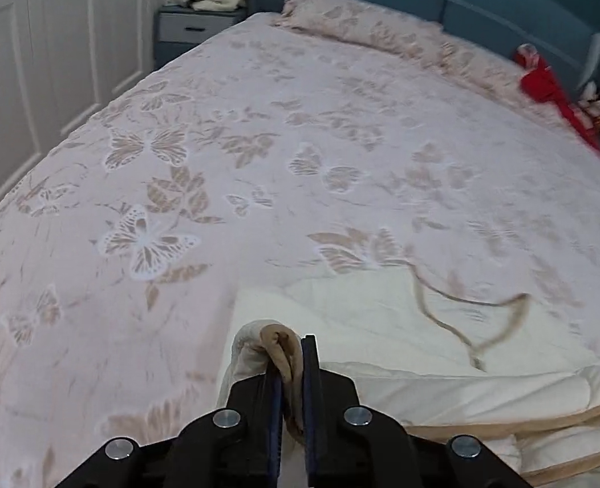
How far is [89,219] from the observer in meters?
0.38

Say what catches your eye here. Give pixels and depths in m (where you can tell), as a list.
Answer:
- loose tan cord [467,321]
- cream coat [405,389]
- bed [235,161]: 0.524 m

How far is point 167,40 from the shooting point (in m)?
1.54

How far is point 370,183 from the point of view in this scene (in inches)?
21.90

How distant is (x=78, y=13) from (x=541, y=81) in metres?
1.96

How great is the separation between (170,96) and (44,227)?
40.0cm

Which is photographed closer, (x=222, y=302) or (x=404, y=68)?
(x=222, y=302)

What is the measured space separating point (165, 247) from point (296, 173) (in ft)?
0.78

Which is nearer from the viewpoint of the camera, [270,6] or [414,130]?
[414,130]

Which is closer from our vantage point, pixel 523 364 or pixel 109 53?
pixel 523 364

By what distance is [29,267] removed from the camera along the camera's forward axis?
31.6cm

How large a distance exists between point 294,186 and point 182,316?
10.28 inches

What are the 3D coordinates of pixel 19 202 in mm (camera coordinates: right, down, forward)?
(-395, -63, 375)

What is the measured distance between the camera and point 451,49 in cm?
123.1

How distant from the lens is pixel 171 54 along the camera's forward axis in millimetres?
1583

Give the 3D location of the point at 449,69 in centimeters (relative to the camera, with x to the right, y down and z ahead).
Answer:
(61.7, -72.1, 122.6)

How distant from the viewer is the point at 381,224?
0.49m

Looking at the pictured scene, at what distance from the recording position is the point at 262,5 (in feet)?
4.84
